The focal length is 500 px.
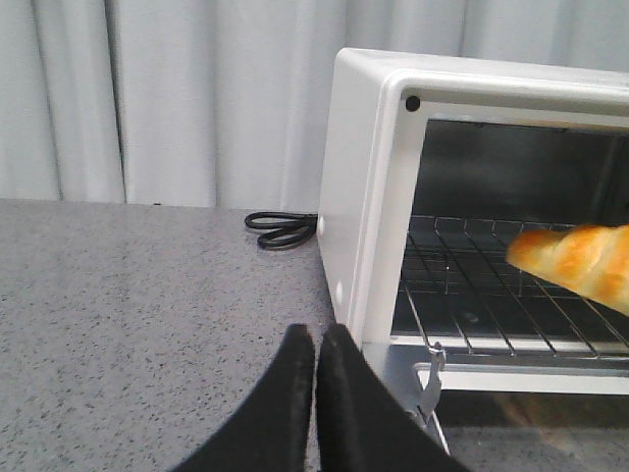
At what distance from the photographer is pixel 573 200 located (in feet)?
1.657

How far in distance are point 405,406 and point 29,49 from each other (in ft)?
1.699

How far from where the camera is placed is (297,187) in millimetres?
618

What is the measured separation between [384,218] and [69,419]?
0.699 feet

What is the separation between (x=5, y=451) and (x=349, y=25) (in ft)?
1.668

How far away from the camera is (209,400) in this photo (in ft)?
1.039

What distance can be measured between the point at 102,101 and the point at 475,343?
46.2 cm

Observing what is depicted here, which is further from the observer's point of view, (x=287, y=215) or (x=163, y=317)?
(x=287, y=215)

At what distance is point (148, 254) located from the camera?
0.490 metres

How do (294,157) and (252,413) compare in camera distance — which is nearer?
(252,413)

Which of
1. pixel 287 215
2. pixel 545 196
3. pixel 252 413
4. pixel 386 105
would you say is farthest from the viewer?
pixel 287 215

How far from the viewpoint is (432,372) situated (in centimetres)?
26.1

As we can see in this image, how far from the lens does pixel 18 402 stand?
1.001ft

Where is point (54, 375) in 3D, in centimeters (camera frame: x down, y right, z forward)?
(8.8, -16.5, 32.7)

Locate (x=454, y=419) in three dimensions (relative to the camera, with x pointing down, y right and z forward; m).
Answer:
(0.113, 0.086, 0.315)

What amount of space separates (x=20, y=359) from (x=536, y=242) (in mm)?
346

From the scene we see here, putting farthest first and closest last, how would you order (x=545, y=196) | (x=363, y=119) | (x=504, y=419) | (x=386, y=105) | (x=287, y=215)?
(x=287, y=215) > (x=545, y=196) > (x=504, y=419) > (x=363, y=119) > (x=386, y=105)

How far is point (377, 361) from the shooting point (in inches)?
11.70

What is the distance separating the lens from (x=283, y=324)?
397 millimetres

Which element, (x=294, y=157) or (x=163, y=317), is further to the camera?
(x=294, y=157)

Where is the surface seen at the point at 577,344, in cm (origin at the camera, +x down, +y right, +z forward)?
(6.7, 16.4, 31.8)

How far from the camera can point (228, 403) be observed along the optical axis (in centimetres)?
31.5

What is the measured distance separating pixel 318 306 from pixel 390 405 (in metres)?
0.348
